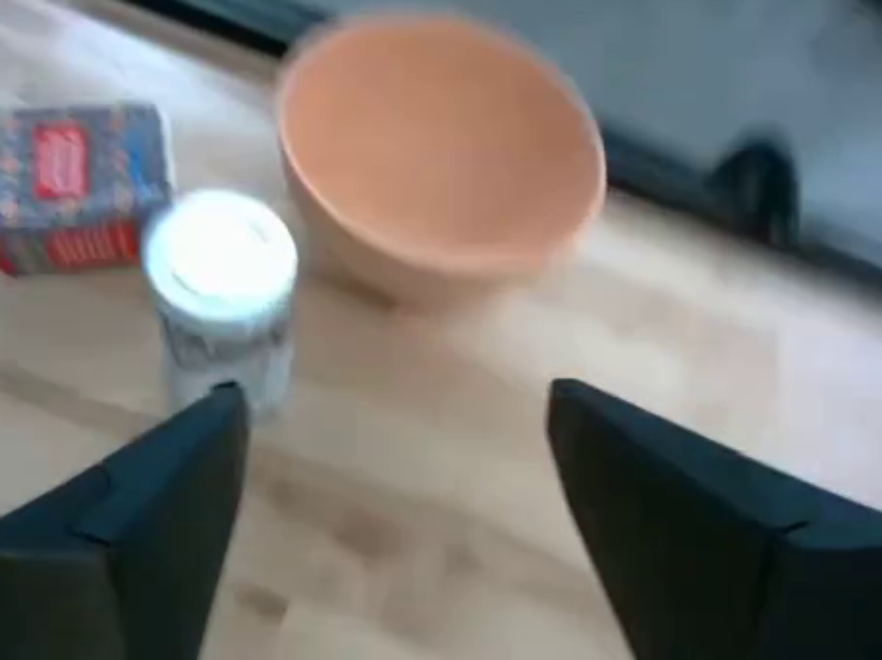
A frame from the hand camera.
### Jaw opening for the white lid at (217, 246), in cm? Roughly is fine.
4 centimeters

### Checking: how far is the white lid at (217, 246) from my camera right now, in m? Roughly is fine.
0.19 meters

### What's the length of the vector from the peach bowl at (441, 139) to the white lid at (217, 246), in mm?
184 millimeters

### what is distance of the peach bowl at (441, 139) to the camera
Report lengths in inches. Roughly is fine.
13 inches

